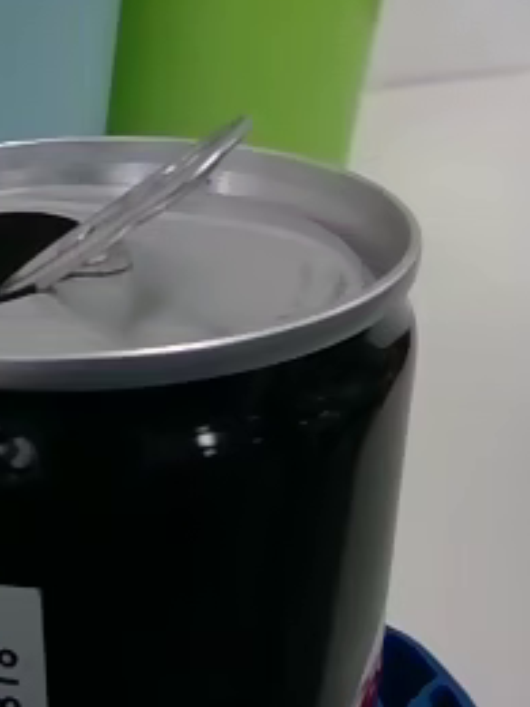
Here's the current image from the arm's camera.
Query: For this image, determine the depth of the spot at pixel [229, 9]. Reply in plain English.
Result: 0.479 m.
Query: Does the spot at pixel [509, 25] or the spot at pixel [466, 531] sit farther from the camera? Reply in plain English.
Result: The spot at pixel [509, 25] is more distant.
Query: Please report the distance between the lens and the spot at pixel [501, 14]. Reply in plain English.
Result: About 0.816 m from the camera.
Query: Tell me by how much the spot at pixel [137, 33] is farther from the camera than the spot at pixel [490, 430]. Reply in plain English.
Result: 0.101 m.
